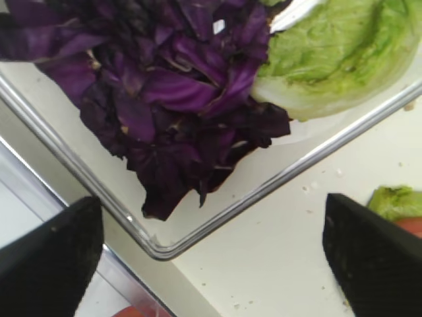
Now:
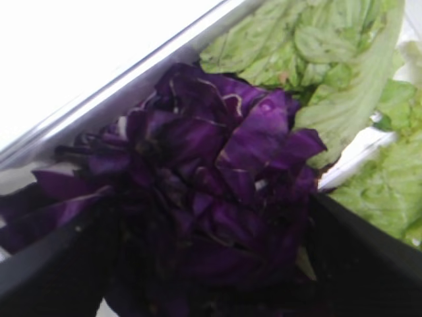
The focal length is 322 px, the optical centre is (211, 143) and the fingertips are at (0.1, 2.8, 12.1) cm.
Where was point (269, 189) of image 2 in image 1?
[226, 31]
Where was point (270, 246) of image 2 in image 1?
[224, 76]
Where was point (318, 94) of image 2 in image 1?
out of view
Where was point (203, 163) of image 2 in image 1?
out of view
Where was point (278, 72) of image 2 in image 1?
out of view
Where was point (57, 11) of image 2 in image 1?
out of view
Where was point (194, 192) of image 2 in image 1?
[155, 23]
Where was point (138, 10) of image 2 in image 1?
out of view
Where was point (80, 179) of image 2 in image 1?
[49, 8]
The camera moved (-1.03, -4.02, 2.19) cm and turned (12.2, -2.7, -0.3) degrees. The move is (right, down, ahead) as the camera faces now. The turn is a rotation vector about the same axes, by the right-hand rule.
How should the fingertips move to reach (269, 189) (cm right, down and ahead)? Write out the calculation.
In image 1: (226, 31)
Lens distortion: small
Corrected for the turn = (226, 31) rotated by (-12.2, 2.7, 0.3) degrees = (241, 103)
Disparity in y = 103 - 189 = -86 px
Pixels from centre = 103 - 143 = -40 px
Depth = (focal length * move down - pixels from centre * move ahead) / disparity = (322 * (-4.02) - (-40) * 2.19) / (-86) = (-1294.44 - (-87.6)) / (-86) = -1206.84 / (-86) = 14.0 cm
Right of the camera = (x - centre x) * depth / focal length = (269 - 211) * 14.0 / 322 = 2.5 cm
Down from the camera = (y - centre y) * depth / focal length = (189 - 143) * 14.0 / 322 = 2.0 cm
Offset = (right, down, depth) - fingertips = (2.5, 2.0, 14.0) - (0.1, 2.8, 12.1) = (2.4, -0.8, 1.9) cm
If I closed now, would that point be between the fingertips? no
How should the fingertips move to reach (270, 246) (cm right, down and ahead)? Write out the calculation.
In image 1: (224, 76)
Lens distortion: small
Corrected for the turn = (224, 76) rotated by (-12.2, 2.7, 0.3) degrees = (239, 146)
Disparity in y = 146 - 246 = -100 px
Pixels from centre = 146 - 143 = 3 px
Depth = (focal length * move down - pixels from centre * move ahead) / disparity = (322 * (-4.02) - 3 * 2.19) / (-100) = (-1294.44 - 6.57) / (-100) = -1301.01 / (-100) = 13.0 cm
Right of the camera = (x - centre x) * depth / focal length = (270 - 211) * 13.0 / 322 = 2.4 cm
Down from the camera = (y - centre y) * depth / focal length = (246 - 143) * 13.0 / 322 = 4.2 cm
Offset = (right, down, depth) - fingertips = (2.4, 4.2, 13.0) - (0.1, 2.8, 12.1) = (2.3, 1.4, 0.9) cm
If I closed now, would that point be between the fingertips? maybe
